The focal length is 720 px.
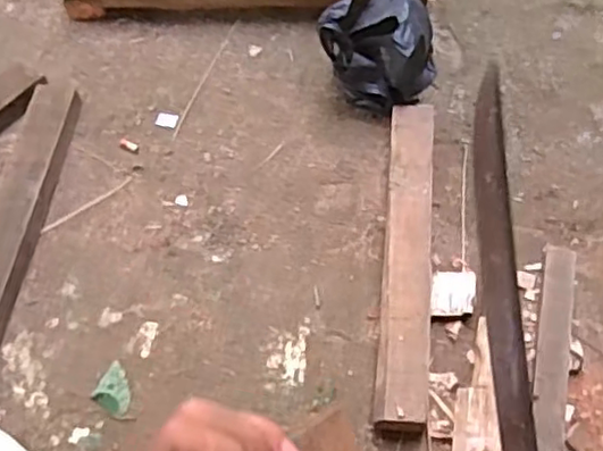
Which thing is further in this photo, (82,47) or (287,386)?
(82,47)

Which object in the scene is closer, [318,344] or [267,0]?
[318,344]

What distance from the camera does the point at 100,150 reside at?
3.546 ft

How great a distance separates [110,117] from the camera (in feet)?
3.651

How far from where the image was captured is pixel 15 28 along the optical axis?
120.8 cm

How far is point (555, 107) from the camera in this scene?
41.25 inches

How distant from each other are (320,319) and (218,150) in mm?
307

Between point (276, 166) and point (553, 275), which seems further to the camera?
point (276, 166)

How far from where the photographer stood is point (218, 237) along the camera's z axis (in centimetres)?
98.2

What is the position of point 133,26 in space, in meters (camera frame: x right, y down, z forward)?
(-0.272, -0.326, 1.192)

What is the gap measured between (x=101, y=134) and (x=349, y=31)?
1.306 feet

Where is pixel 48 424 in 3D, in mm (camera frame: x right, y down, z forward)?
(-290, 229, 884)

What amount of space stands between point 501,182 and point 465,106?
77.1 cm

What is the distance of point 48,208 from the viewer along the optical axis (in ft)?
3.360

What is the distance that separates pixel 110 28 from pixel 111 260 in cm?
43.0

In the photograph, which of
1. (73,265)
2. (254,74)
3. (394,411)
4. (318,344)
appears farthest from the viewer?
(254,74)

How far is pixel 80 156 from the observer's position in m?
1.080

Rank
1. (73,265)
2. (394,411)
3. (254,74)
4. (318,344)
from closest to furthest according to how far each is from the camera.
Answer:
1. (394,411)
2. (318,344)
3. (73,265)
4. (254,74)

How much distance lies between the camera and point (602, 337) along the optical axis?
849 mm

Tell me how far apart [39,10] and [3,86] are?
0.196 meters

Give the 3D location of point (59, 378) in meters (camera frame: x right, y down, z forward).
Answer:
(-0.286, 0.182, 0.909)

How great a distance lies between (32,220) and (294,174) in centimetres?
35.0

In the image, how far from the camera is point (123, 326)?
0.933 metres
